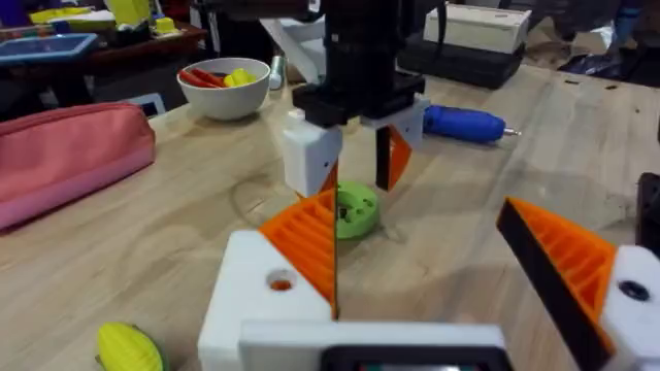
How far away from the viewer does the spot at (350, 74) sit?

Maybe 28.8 centimetres.

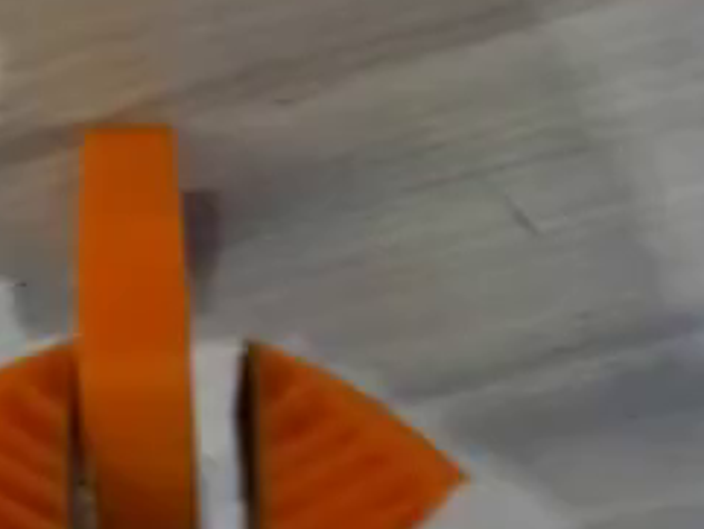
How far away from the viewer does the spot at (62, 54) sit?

Maybe 21.6 centimetres.

